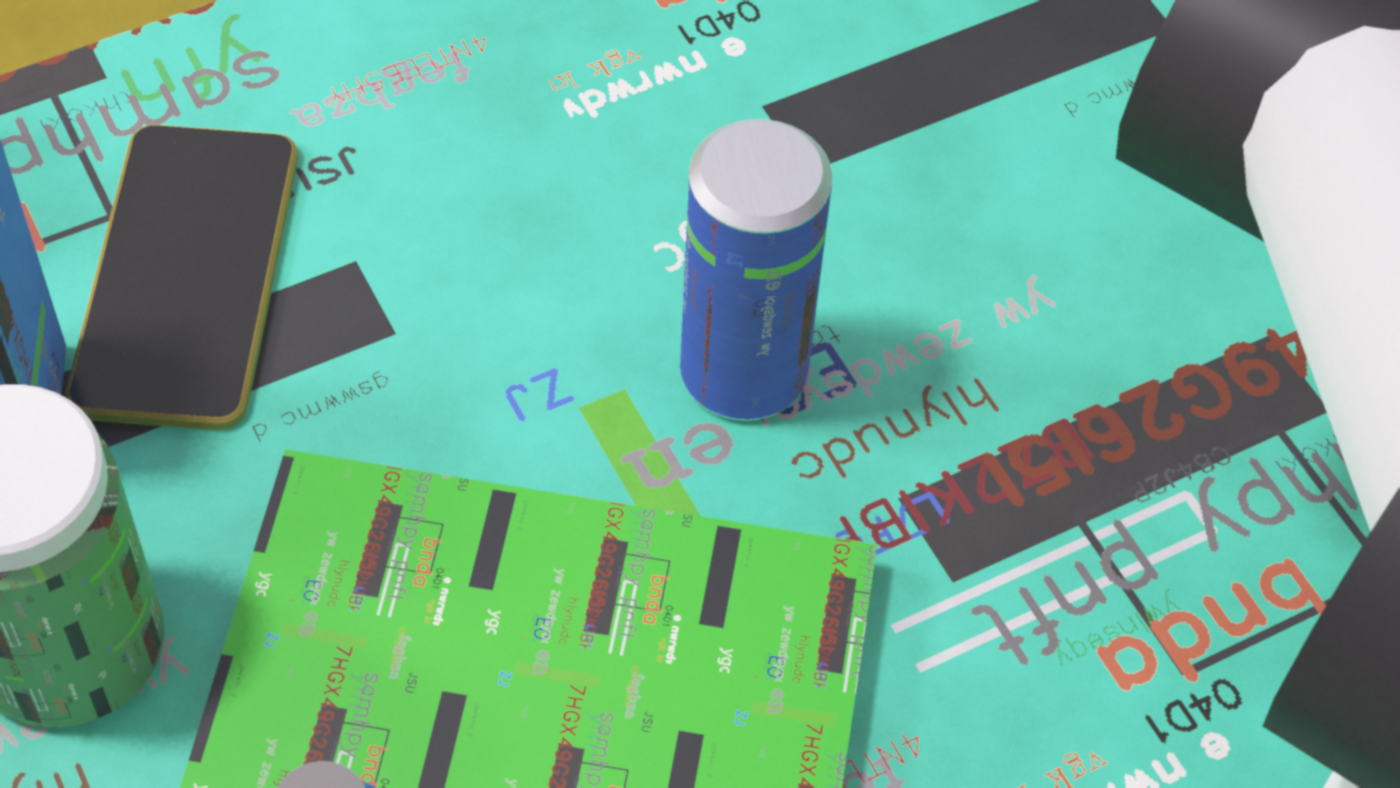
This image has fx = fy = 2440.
Question: Calculate the distance from pixel (1379, 1) to the phone at (184, 278). Answer in inches.
Answer: ~20.1 inches

Question: Can you estimate how far the can at (752, 266) is from pixel (706, 714)? Answer in inches.
Answer: ~6.6 inches

Question: Would you say the phone at (184, 278) sits under 19 inches away from the camera? Reply YES or NO.
Answer: NO

Question: distance camera pixel (499, 416)
Answer in inches.
Answer: ~39.1 inches

Question: Work out how far pixel (287, 542) is from pixel (643, 738). Answer in inches.
Answer: ~6.3 inches

Question: Pixel (1207, 217) vs the can at (752, 266): is the first one farther from the camera? Reply YES or NO.
Answer: YES

Question: In this picture, how far from the camera is pixel (643, 738)? Answer in inches.
Answer: ~35.3 inches

